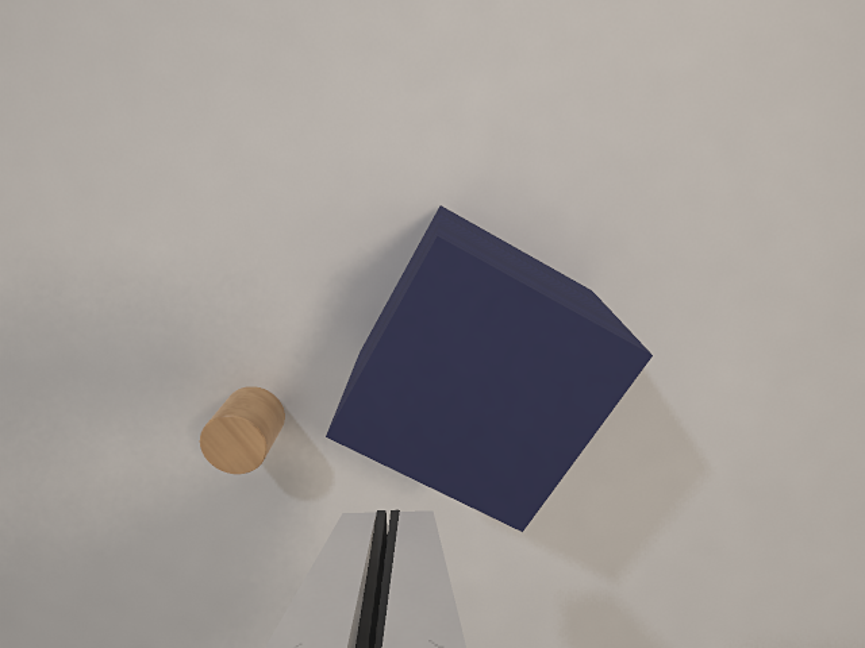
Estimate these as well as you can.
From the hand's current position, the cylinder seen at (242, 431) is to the left.
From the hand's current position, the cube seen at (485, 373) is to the right.
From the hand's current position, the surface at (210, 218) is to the left.
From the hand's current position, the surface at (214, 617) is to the left.
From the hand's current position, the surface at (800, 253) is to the right.
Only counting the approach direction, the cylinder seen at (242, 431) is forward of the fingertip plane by 2 in.
